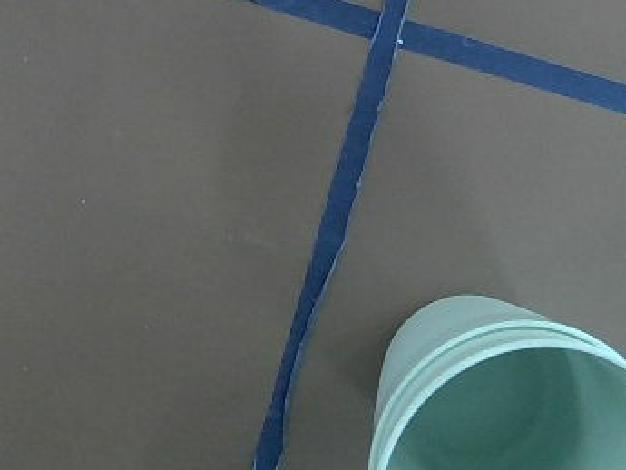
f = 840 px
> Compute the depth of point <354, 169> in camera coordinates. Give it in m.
Point <354, 169> sits about 0.293 m away.
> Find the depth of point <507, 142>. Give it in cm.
I'd estimate 29.2 cm.
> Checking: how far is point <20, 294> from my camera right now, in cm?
About 30.1 cm.
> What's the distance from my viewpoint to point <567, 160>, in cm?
Somewhere near 29.2 cm.
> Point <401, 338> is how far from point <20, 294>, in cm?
roughly 13.1 cm
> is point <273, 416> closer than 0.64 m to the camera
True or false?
True
